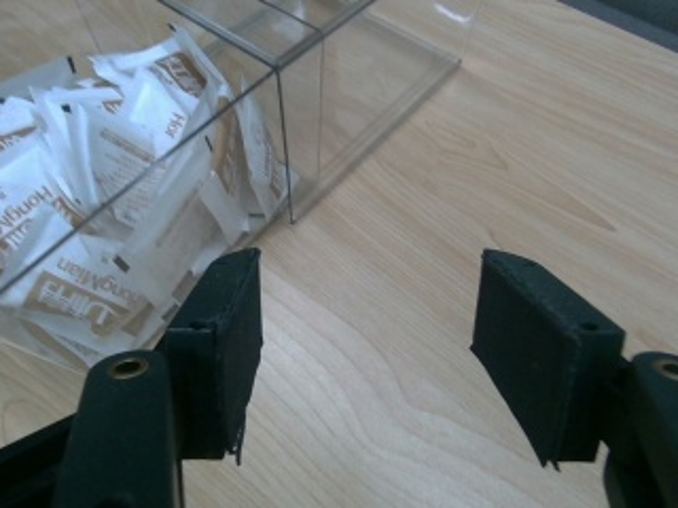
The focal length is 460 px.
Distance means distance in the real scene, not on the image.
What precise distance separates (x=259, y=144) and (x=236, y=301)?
0.163 meters

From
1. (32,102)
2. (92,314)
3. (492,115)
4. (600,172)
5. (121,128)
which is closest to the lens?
(92,314)

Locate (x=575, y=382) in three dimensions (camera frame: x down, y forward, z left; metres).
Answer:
(0.020, 0.072, -0.037)

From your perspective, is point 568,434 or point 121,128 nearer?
point 568,434

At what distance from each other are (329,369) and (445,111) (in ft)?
0.634

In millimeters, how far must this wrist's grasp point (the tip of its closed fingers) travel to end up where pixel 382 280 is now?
140

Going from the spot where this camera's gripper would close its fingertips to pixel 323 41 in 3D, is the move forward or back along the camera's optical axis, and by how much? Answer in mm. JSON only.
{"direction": "forward", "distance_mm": 69}

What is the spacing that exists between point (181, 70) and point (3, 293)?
145 millimetres

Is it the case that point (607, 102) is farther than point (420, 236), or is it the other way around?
point (607, 102)

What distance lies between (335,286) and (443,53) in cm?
20.6

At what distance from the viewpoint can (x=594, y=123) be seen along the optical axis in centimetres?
31.3

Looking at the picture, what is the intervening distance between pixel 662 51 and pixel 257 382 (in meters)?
0.379

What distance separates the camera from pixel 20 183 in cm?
18.5

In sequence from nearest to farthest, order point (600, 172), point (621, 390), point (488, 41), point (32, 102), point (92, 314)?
point (621, 390) < point (92, 314) < point (32, 102) < point (600, 172) < point (488, 41)

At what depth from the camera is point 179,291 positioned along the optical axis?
0.746 feet

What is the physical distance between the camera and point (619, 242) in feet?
0.879

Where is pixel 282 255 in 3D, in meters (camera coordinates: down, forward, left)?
(0.001, 0.256, 0.031)

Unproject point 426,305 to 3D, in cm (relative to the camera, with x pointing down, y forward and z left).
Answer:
(2.7, 24.5, -4.6)

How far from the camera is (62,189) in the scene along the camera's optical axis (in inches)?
7.46

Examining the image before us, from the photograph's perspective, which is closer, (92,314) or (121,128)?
(92,314)

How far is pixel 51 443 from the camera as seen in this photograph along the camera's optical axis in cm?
6.4

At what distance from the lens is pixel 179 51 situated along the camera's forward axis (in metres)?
0.257

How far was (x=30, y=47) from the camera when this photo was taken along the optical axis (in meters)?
0.330

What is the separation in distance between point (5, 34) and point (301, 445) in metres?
0.365

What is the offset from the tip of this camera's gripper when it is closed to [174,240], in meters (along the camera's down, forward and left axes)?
(-0.012, 0.087, 0.078)

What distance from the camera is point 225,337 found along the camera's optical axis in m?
0.073

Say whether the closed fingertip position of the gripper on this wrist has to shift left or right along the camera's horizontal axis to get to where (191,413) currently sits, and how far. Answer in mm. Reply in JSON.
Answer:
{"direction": "left", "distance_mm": 30}
